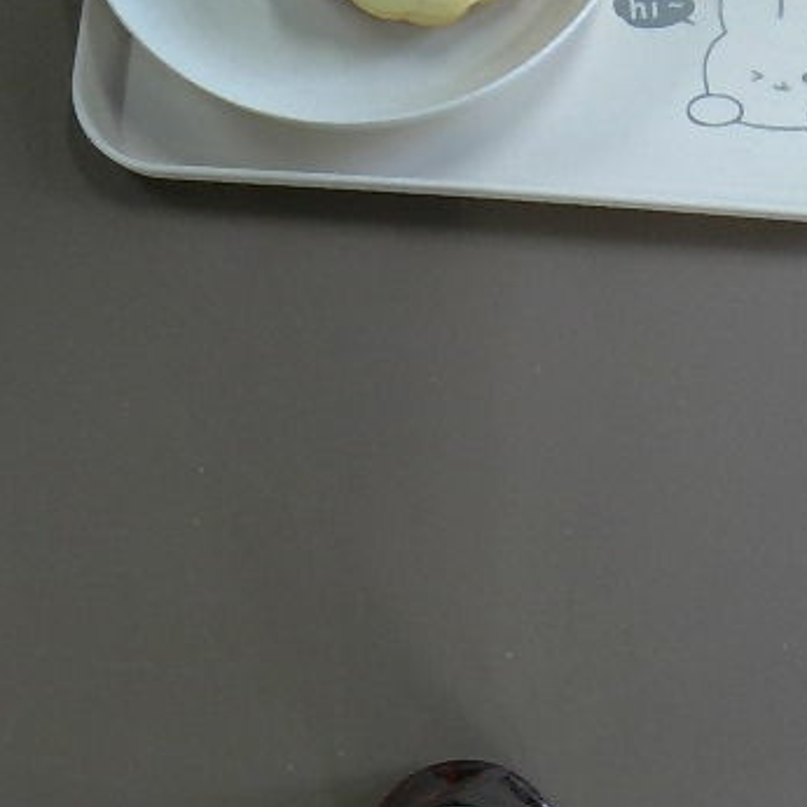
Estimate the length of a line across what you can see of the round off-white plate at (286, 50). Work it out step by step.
Actual size: about 14.4 cm
Opposite edges: (136, 38), (562, 38)
Size in pixels = 562 - 136 = 426 px
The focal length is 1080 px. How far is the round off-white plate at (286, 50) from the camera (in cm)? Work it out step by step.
Distance = focal length * actual size / size in pixels = 1080 * 14.4 / 426 = 36.5 cm
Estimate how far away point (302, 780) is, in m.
0.36
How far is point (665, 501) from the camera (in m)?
0.36
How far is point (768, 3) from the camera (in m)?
0.38
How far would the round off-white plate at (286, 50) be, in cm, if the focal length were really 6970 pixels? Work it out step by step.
Distance = focal length * actual size / size in pixels = 6970 * 14.4 / 426 = 235.6 cm
